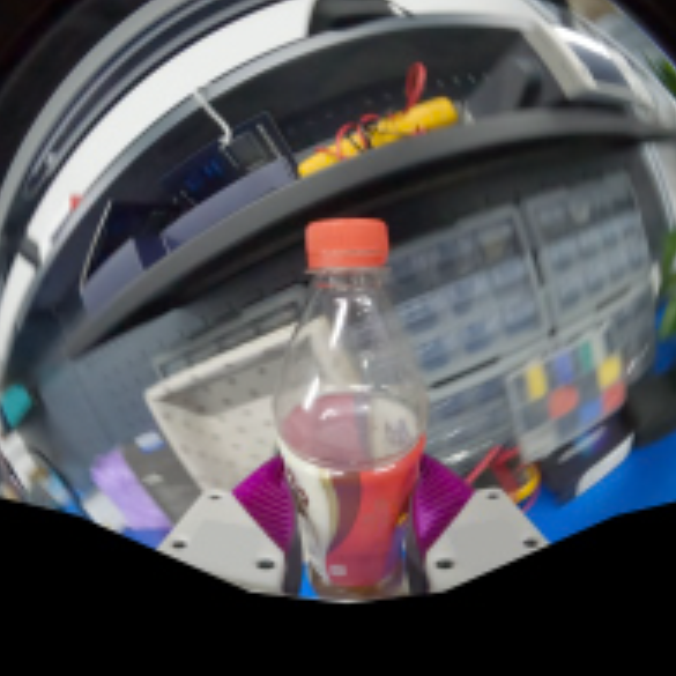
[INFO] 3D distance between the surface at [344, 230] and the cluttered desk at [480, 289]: 0.304 metres
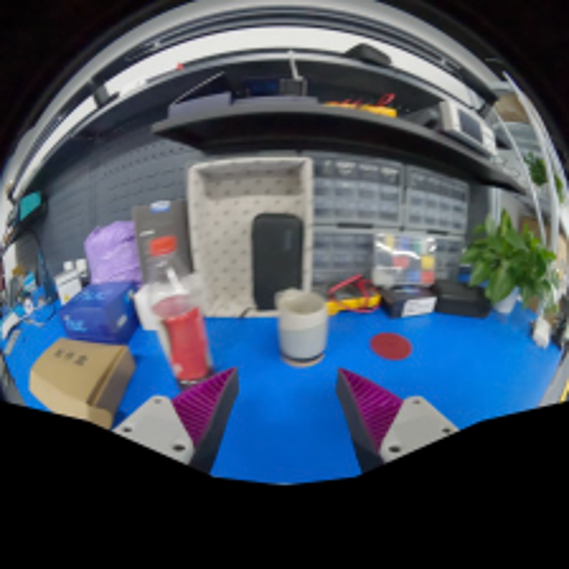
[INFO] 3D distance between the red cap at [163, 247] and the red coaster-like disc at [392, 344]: 0.435 metres
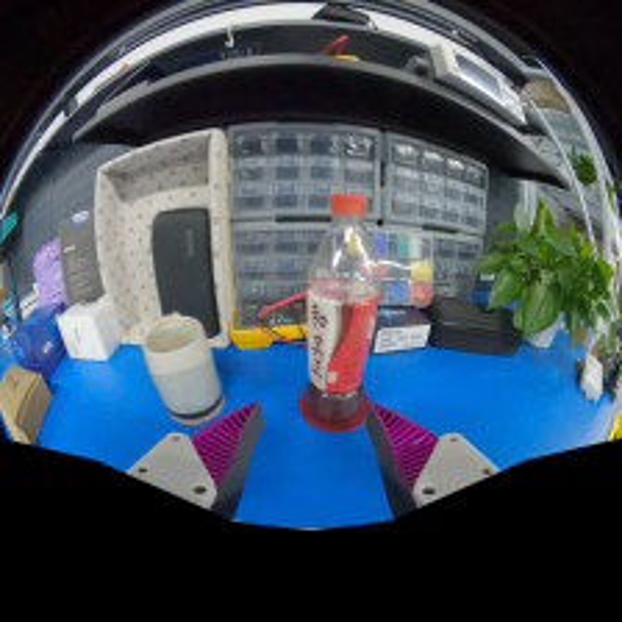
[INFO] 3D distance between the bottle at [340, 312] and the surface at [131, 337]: 0.429 metres
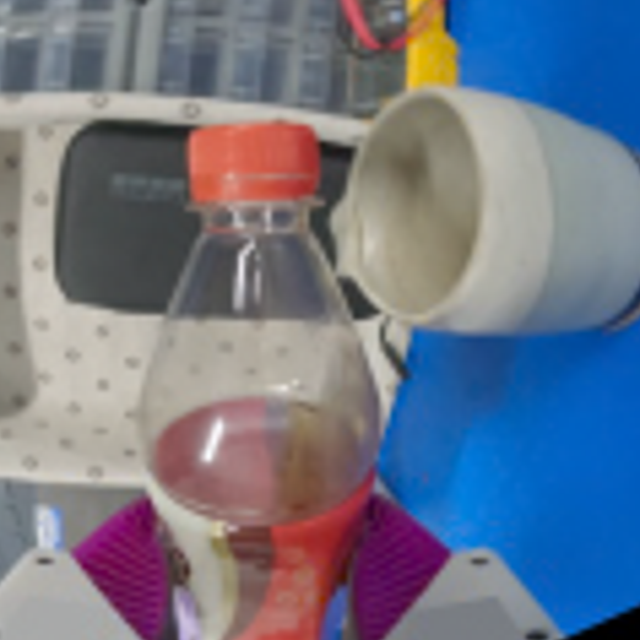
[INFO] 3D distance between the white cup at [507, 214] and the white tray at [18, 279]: 0.320 metres
